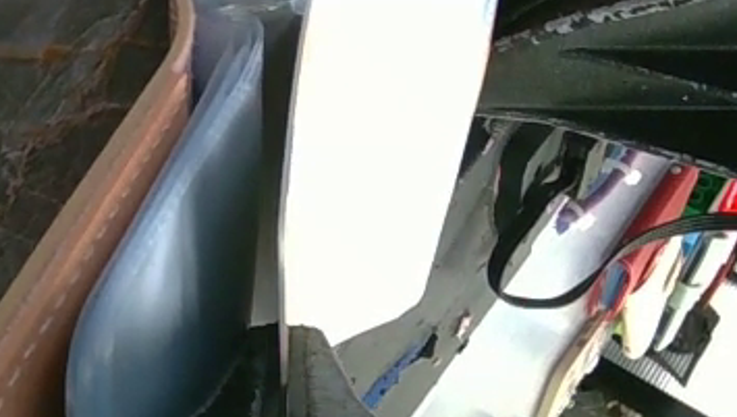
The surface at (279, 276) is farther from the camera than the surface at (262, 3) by 2.4 cm.
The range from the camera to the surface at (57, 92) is 11.7 cm.
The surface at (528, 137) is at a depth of 29.9 cm.
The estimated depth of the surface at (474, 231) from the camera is 30.7 cm.
